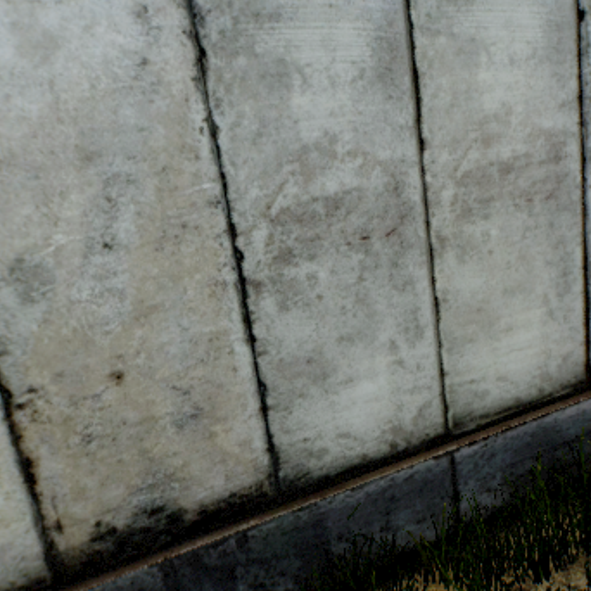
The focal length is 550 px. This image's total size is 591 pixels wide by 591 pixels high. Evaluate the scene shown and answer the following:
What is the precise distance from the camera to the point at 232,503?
3.27 metres

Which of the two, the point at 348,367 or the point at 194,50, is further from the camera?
the point at 348,367

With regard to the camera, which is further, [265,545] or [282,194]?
[265,545]

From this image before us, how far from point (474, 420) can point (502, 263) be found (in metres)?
1.08

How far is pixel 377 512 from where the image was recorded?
3589mm

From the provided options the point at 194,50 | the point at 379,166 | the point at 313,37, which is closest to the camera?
the point at 194,50

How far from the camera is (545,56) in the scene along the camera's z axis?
10.9ft

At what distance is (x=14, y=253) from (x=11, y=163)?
409mm

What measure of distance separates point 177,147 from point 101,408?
4.51ft

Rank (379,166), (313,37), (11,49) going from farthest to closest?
(379,166) > (313,37) > (11,49)

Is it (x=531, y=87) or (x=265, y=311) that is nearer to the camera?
(x=265, y=311)

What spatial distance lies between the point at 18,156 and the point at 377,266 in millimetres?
1941

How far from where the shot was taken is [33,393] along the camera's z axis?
277cm

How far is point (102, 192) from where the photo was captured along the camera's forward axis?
2.66m

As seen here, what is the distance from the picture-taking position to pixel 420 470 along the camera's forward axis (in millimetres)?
3634

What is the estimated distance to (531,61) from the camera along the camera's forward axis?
3.28 meters

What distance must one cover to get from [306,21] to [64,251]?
5.50 ft

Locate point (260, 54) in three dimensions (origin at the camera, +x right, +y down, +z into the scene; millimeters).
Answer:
(-178, -1231, 2748)

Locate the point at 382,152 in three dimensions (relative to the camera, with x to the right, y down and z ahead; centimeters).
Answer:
(50, -82, 309)

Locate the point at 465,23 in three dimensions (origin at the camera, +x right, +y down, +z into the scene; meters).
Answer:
(0.99, -1.58, 3.08)

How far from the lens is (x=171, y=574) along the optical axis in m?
3.20

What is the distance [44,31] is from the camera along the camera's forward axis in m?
2.42

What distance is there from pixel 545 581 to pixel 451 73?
322 cm
